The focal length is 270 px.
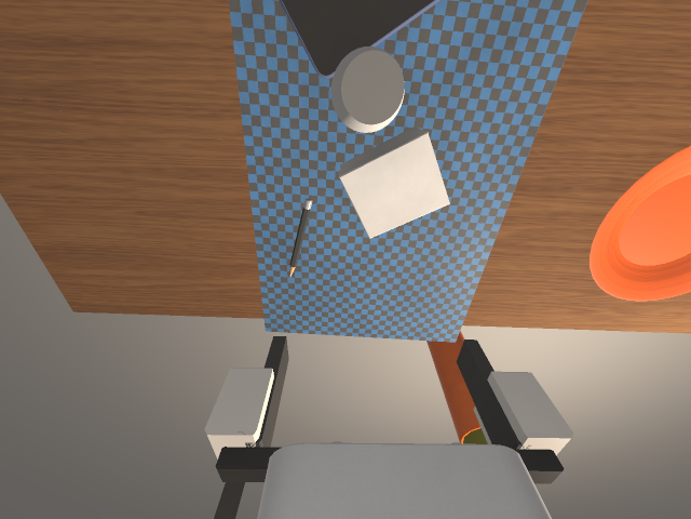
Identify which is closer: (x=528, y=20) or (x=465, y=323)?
(x=528, y=20)

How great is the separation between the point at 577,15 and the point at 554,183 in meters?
0.134

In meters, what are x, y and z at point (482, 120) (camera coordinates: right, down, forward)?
(0.126, -0.128, 0.247)

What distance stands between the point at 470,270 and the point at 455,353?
0.343 metres

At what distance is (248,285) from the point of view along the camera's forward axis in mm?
345

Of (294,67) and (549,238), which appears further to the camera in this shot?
(549,238)

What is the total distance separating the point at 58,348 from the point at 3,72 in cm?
176.7

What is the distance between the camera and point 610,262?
1.013 ft

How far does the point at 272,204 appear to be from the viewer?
0.290 m

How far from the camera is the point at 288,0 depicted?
20.1 centimetres

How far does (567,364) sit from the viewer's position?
1.406 metres

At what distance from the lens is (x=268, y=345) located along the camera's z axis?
4.456 feet

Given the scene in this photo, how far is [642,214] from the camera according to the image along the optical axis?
28.7 cm

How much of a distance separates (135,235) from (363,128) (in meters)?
0.297

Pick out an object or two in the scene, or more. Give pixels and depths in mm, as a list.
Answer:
- pencil (300, 234): 299 mm
- box (394, 182): 224 mm
- bottle (367, 89): 128 mm
- plate (648, 236): 299 mm

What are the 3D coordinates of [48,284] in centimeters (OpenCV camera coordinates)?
(-131.0, 11.2, 118.3)

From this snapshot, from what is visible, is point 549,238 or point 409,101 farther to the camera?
point 549,238

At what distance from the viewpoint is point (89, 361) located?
4.709 ft
